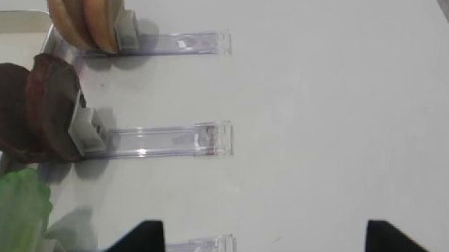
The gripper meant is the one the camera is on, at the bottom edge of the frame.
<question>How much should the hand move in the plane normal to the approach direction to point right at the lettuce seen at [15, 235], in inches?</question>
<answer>In the gripper's frame, pointing the fingers straight at the lettuce seen at [15, 235] calls for a shift of 6 in left and 3 in down.</answer>
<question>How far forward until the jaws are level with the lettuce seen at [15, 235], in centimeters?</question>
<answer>The along-axis distance from the fingertips to the lettuce seen at [15, 235] works out to 14 cm.</answer>
